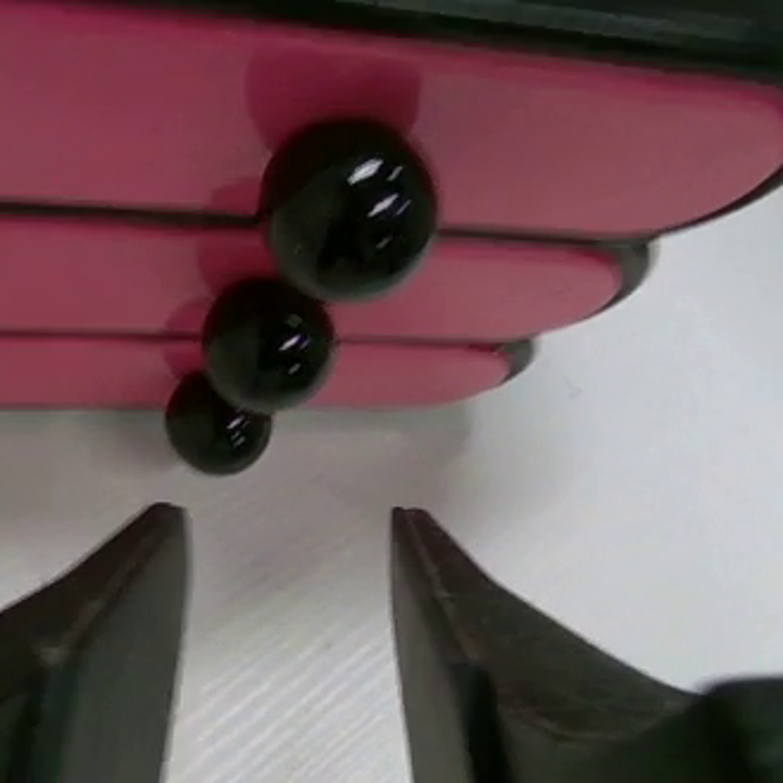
[request] How much do the fingers need to go left or right to get in line with the round black knob seen at [351, 205]? Give it in cm.
[reply] right: 1.0
